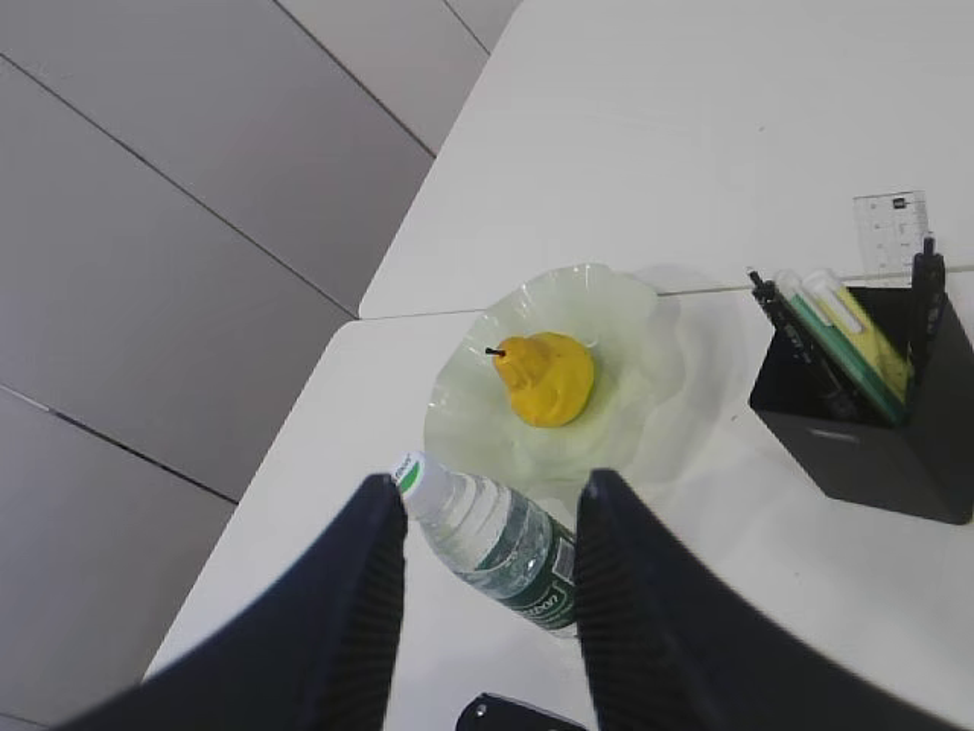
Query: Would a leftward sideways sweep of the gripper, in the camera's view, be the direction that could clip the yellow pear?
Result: no
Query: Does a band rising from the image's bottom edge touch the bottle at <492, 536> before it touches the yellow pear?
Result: yes
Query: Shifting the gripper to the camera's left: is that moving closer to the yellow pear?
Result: no
